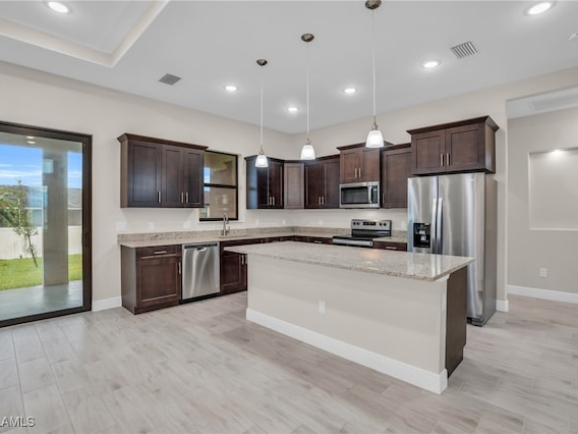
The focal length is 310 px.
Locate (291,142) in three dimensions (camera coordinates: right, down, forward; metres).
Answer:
(0.06, -1.70, 7.02)

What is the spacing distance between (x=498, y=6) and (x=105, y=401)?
437 centimetres

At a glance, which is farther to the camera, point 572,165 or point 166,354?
point 572,165

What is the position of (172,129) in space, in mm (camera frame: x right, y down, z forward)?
(-1895, -1416, 5026)

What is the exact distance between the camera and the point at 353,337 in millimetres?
2830

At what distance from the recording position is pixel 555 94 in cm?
404

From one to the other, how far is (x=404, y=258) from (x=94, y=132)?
14.1 feet

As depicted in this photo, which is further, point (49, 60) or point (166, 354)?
point (49, 60)

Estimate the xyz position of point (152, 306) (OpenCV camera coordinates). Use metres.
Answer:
(-1.87, 1.22, 4.23)

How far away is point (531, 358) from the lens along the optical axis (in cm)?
286

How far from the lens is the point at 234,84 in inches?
164

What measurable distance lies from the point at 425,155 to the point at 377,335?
2.71 metres

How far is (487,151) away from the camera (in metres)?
3.87

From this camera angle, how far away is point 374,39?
10.1 ft

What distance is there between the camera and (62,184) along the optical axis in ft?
13.4

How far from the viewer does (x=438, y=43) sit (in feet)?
10.3

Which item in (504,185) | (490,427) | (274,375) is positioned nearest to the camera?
(490,427)

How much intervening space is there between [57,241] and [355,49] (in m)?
4.37

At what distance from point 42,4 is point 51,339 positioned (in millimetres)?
3285

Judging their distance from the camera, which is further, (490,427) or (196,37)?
(196,37)

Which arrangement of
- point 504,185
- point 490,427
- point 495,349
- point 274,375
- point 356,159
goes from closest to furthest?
point 490,427, point 274,375, point 495,349, point 504,185, point 356,159

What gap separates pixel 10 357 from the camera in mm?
2912

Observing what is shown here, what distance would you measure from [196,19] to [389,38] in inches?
72.3
